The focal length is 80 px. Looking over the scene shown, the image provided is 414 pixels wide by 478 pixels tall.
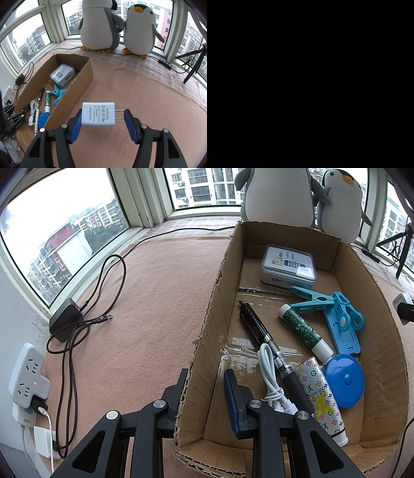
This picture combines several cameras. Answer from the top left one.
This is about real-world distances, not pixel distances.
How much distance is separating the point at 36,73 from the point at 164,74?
450 mm

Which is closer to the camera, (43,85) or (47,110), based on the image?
(47,110)

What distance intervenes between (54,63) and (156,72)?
0.373 meters

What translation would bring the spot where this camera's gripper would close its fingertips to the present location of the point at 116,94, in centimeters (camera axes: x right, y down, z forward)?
(3.1, -2.5, 7.0)

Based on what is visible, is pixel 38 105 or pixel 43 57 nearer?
pixel 38 105

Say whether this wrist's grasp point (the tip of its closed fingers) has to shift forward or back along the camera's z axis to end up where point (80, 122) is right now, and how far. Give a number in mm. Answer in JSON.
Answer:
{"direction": "back", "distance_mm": 39}

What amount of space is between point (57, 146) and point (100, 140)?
0.121 m

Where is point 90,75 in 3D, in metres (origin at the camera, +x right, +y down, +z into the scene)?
(-0.035, -0.038, 0.208)

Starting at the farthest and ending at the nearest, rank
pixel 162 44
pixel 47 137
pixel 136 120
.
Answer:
pixel 162 44, pixel 136 120, pixel 47 137

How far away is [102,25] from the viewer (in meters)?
0.221

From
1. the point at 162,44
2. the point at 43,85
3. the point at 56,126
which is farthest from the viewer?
the point at 162,44

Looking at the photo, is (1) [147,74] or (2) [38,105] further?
(1) [147,74]

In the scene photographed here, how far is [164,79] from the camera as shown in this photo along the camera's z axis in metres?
0.217

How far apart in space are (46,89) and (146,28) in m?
0.392

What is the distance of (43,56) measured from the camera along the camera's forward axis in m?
0.387

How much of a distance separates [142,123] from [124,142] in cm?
5.8

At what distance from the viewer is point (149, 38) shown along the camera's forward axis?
0.199m

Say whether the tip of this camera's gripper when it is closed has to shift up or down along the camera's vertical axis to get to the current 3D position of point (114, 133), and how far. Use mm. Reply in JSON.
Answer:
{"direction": "down", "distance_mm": 56}

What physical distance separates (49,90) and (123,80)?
0.235m

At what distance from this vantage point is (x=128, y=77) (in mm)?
225

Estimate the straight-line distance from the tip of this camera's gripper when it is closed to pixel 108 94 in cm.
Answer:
7.6

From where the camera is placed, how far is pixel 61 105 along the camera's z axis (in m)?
0.132

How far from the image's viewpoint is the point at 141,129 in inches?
2.64

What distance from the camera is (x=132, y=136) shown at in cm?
6.7

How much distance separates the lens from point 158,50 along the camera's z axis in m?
0.285

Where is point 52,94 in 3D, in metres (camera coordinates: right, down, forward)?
(-0.161, 0.014, 0.209)

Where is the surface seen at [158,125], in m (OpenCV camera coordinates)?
(0.129, 0.086, 0.144)
